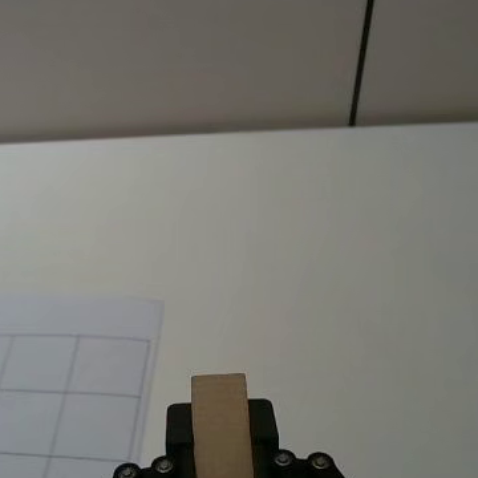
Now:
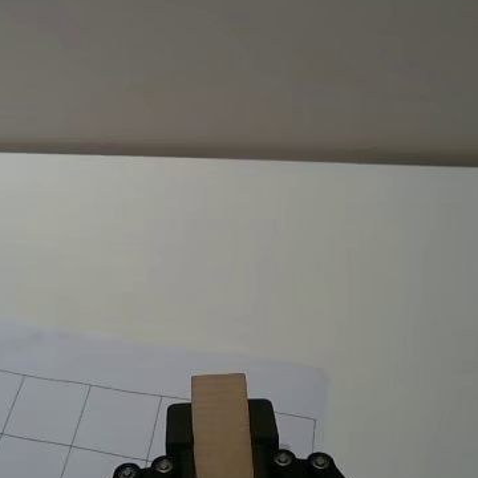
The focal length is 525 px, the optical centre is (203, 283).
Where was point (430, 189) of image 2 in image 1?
[268, 147]
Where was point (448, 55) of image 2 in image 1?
[255, 23]
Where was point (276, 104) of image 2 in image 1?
[124, 80]
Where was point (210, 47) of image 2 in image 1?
[54, 29]
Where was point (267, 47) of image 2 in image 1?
[103, 26]
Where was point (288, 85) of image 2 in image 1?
[130, 61]
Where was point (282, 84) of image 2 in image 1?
[124, 61]
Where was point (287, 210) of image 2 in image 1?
[142, 173]
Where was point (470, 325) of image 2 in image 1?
[297, 254]
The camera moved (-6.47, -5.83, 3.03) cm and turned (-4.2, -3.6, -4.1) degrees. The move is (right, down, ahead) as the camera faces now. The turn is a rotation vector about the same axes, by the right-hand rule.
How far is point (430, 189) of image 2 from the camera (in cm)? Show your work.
In image 1: (268, 147)
Lens distortion: small
Without the rotation = (268, 147) rotated by (4.2, 3.6, 4.1) degrees = (315, 110)
Disparity in x = 315 - 430 = -115 px
Pixels from centre = 315 - 203 = 112 px
Depth = (focal length * move right - pixels from centre * move ahead) / disparity = (525 * (-6.47) - 112 * 3.03) / (-115) = (-3396.75 - 339.36) / (-115) = -3736.11 / (-115) = 32.5 cm
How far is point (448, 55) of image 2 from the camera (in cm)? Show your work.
In image 1: (255, 23)
Lens distortion: small
Without the rotation = (255, 23) rotated by (4.2, 3.6, 4.1) degrees = (312, -24)
Disparity in x = 312 - 448 = -136 px
Pixels from centre = 312 - 203 = 109 px
Depth = (focal length * move right - pixels from centre * move ahead) / disparity = (525 * (-6.47) - 109 * 3.03) / (-136) = (-3396.75 - 330.27) / (-136) = -3727.02 / (-136) = 27.4 cm
